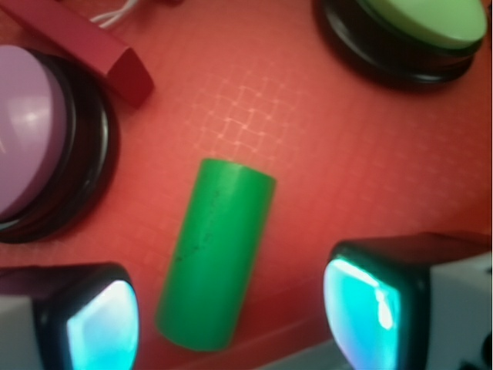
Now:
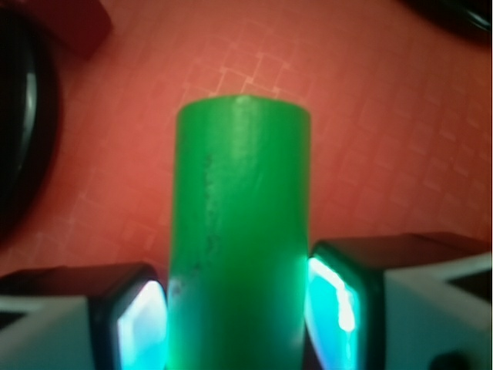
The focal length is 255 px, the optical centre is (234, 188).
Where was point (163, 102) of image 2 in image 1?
[188, 139]
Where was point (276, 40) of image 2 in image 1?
[263, 100]
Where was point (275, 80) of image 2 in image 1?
[261, 127]
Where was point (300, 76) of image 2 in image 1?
[277, 125]
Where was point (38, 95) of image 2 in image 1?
[108, 132]
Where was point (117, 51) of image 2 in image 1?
[157, 103]
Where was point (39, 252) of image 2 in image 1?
[100, 235]
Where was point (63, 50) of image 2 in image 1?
[120, 100]
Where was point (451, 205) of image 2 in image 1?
[379, 212]
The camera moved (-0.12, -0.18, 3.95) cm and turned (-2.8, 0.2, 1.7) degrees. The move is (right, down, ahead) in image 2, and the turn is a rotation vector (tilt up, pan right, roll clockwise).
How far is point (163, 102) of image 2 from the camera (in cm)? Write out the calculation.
In image 1: (188, 139)
Lens distortion: small
With the camera's turn undone = (188, 139) rotated by (2.8, -0.2, -1.7) degrees = (185, 127)
Disparity in y = 127 - 102 = 25 px
Pixels from centre = 127 - 188 = -61 px
Depth = (focal length × move down - pixels from centre × move ahead) / disparity = (255 × (-0.18) - (-61) × 3.95) / 25 = (-45.9 - (-240.95)) / 25 = 195.05 / 25 = 7.8 cm
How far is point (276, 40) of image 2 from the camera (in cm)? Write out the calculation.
In image 1: (263, 100)
Lens distortion: small
With the camera's turn undone = (263, 100) rotated by (2.8, -0.2, -1.7) degrees = (260, 85)
Disparity in y = 85 - 40 = 45 px
Pixels from centre = 85 - 188 = -103 px
Depth = (focal length × move down - pixels from centre × move ahead) / disparity = (255 × (-0.18) - (-103) × 3.95) / 45 = (-45.9 - (-406.85)) / 45 = 360.95 / 45 = 8.0 cm
